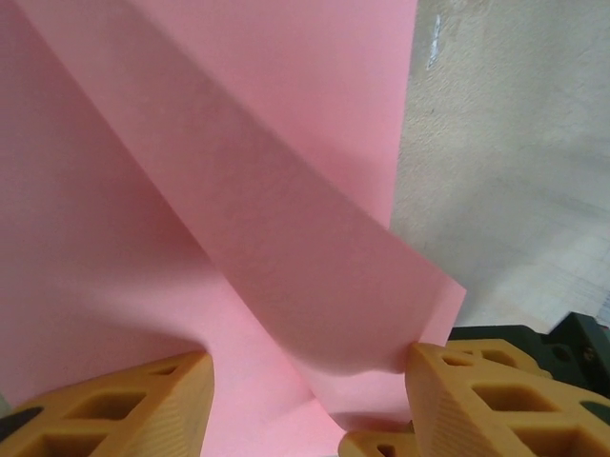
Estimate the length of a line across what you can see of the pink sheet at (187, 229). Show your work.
True span: about 6.1 cm
Edges: (83, 313), (319, 126)
Apparent span = sqrt((319 - 83)^2 + (313 - 126)^2) = 301 px
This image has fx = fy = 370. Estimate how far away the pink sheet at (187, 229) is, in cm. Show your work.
Distance = focal length * true span / apparent span = 370 * 6.1 / 301 = 7.5 cm
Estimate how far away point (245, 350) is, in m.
0.099
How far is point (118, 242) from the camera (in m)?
0.067
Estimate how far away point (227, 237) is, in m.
0.071
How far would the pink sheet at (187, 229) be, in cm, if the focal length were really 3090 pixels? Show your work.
Distance = focal length * true span / apparent span = 3090 * 6.1 / 301 = 62.6 cm
